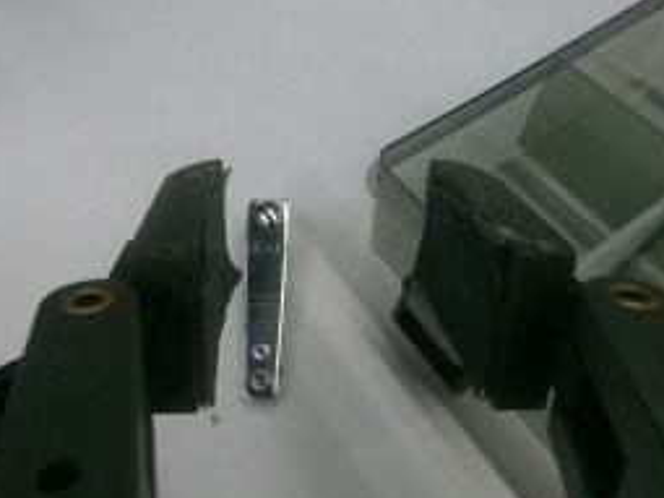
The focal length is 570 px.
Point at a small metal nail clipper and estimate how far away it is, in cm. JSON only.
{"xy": [264, 298], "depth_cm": 15.6}
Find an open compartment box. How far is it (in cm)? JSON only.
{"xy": [644, 155], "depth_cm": 14.4}
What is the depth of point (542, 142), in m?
0.17
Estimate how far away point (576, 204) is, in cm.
17.2
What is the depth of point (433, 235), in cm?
10.1
